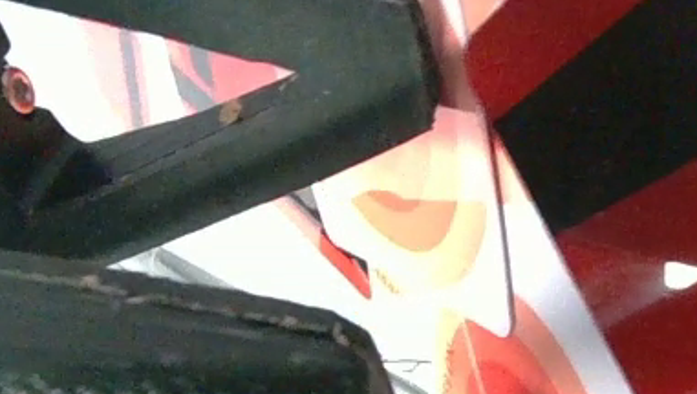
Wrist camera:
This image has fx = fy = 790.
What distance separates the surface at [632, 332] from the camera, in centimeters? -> 6.0 cm
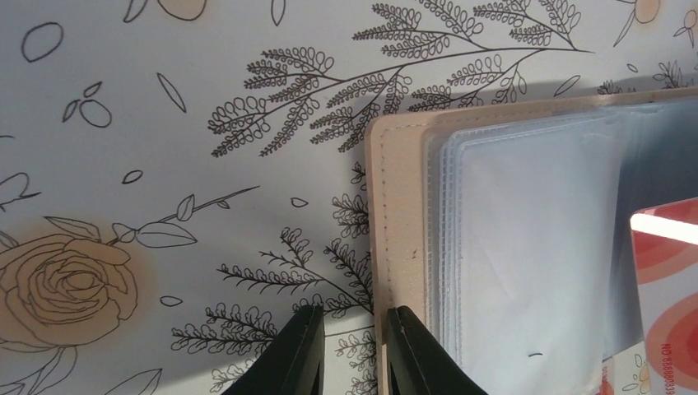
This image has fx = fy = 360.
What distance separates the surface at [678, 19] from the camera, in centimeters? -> 11.6 cm
